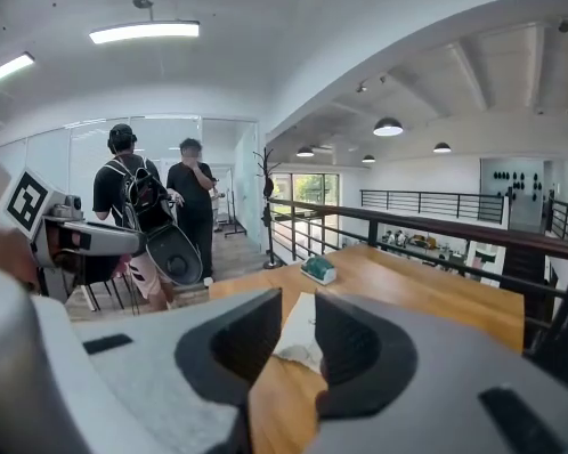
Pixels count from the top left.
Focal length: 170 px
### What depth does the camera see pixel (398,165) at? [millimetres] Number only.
5867

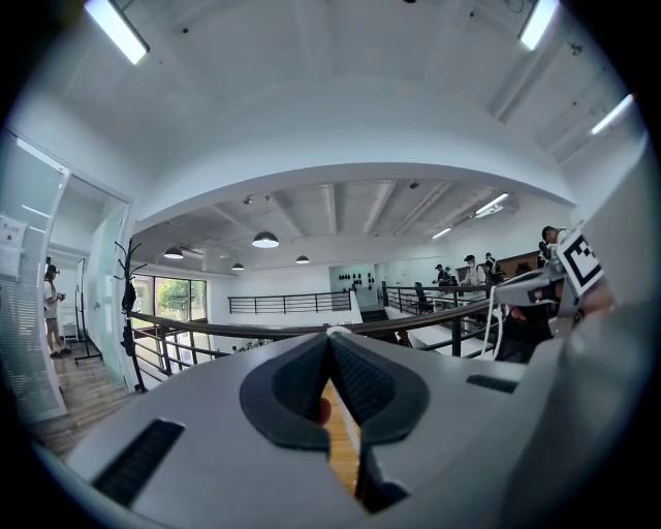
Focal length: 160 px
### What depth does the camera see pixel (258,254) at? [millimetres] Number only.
6868

